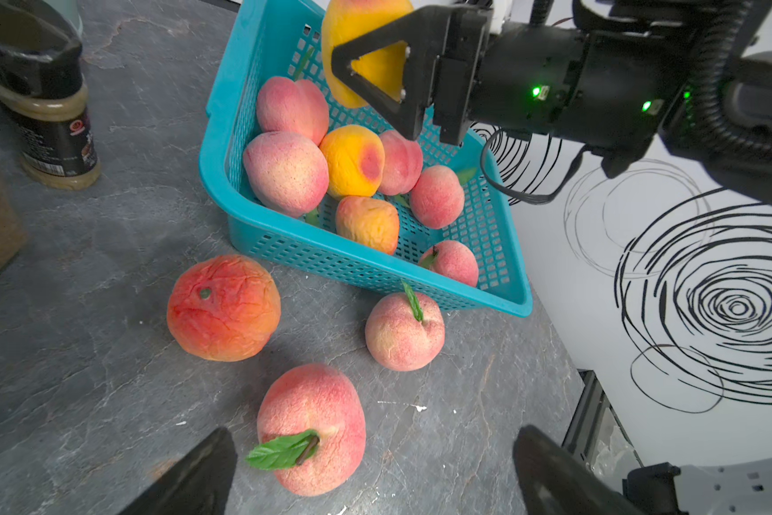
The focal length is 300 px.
**Question:** Determine the lateral and vertical displacement of the end effector required to align it with the pink peach at (285, 165) in the gripper's frame. Use millimetres.
**Answer:** Left by 74 mm / up by 48 mm.

**Question:** The orange-red peach at (312, 397), the basket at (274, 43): which is nearer to the fingertips?
**Answer:** The orange-red peach.

